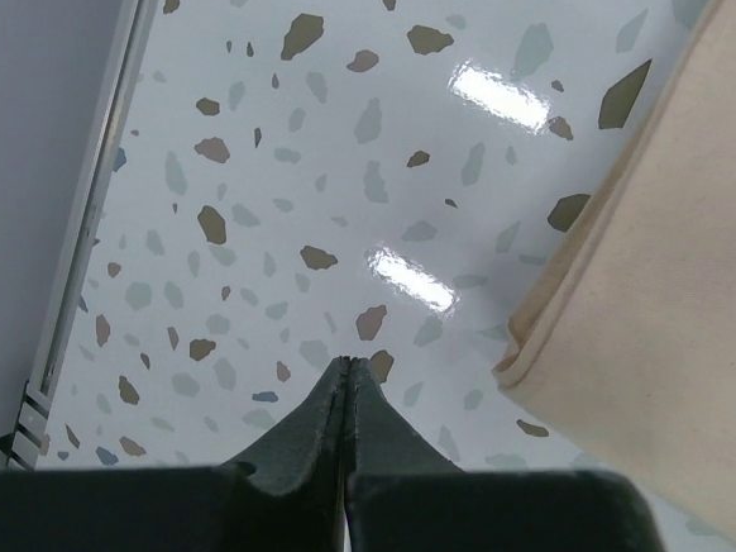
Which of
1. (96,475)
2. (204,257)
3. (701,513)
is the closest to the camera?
(96,475)

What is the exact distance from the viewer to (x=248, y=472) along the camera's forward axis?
0.069 m

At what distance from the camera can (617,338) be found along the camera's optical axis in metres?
0.187

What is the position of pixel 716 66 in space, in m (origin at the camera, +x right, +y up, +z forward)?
(0.120, 0.072, 0.167)

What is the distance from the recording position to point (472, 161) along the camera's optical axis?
20.3cm

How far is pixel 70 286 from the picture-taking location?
331 millimetres

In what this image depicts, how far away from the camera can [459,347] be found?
220 millimetres

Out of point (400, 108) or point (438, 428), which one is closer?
point (400, 108)

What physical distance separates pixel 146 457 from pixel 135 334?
3.22 inches

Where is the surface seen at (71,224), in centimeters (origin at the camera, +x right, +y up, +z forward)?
(-19.2, 3.3, 32.2)

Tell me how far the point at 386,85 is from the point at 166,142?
123mm

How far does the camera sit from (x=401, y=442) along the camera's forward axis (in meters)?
0.084

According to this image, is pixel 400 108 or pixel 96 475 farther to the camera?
pixel 400 108

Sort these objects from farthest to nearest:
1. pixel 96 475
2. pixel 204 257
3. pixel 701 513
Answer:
1. pixel 204 257
2. pixel 701 513
3. pixel 96 475

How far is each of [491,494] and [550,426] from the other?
7.62 inches

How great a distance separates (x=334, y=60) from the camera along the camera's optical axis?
0.712ft

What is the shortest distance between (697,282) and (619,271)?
1.05 inches

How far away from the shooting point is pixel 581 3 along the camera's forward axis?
17.8cm

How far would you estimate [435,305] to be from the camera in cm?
22.1

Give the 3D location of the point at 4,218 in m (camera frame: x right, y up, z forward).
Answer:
(-0.215, 0.034, 0.294)

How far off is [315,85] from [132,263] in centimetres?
14.9

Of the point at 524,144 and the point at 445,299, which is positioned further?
the point at 445,299

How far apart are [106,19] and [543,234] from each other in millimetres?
260
